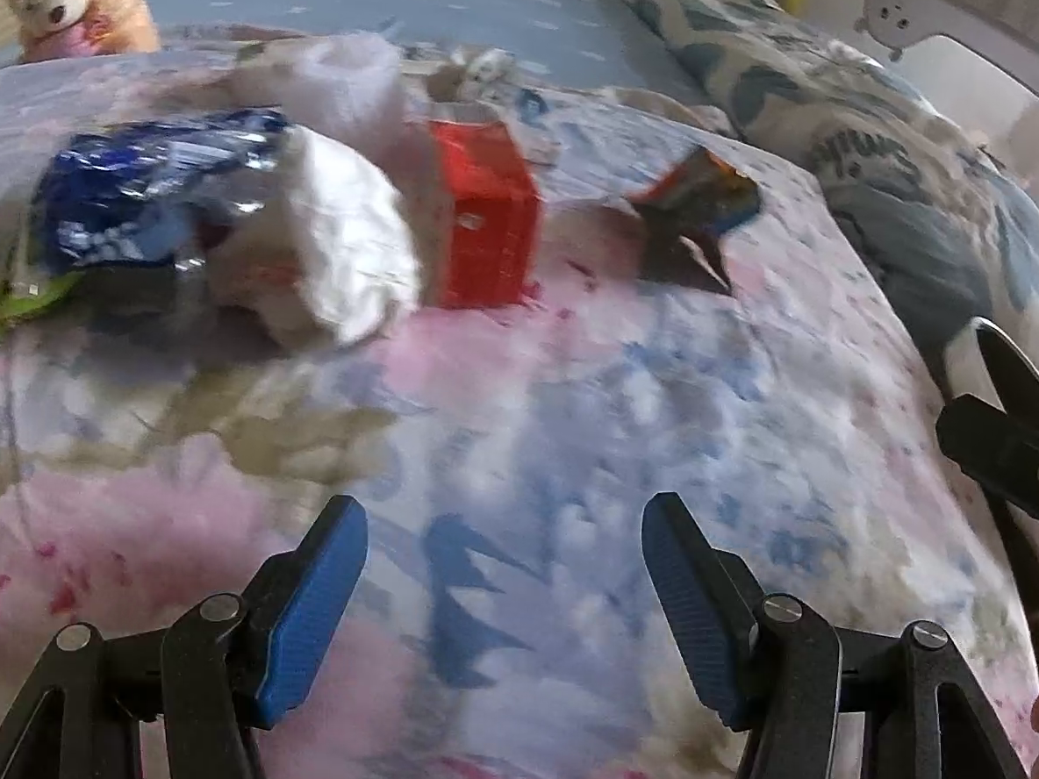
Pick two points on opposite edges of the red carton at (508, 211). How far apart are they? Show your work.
Actual size ≈ 2.9 cm
Edges: (452, 215), (540, 210)
Size in the image = sqrt((540 - 452)^2 + (215 - 210)^2) = 88 px
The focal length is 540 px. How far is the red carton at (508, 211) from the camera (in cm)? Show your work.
Depth = focal length * actual size / size in the image = 540 * 2.9 / 88 = 17.8 cm
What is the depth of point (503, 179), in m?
0.178
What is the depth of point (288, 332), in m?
0.166
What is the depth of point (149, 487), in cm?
13.0
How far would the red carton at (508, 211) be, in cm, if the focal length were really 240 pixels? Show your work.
Depth = focal length * actual size / size in the image = 240 * 2.9 / 88 = 7.9 cm
